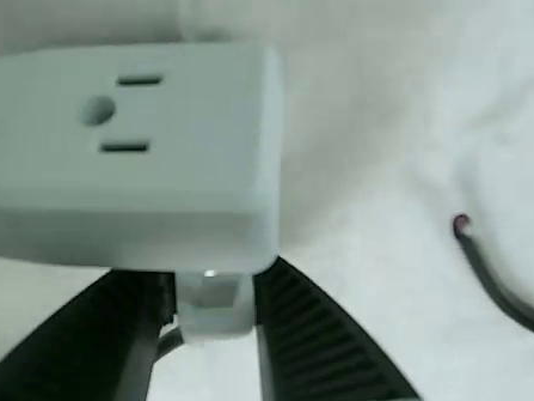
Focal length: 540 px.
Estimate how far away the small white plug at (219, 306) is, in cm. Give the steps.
Physical span ≈ 1.7 cm
Edges: (177, 308), (253, 305)
Apparent span = √((253 - 177)² + (308 - 305)²) = 76 px
Depth = focal length · physical span / apparent span = 540 · 1.7 / 76 = 12.1 cm
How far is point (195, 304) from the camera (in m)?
0.12
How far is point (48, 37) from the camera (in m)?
0.10
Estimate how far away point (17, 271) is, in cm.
15.8
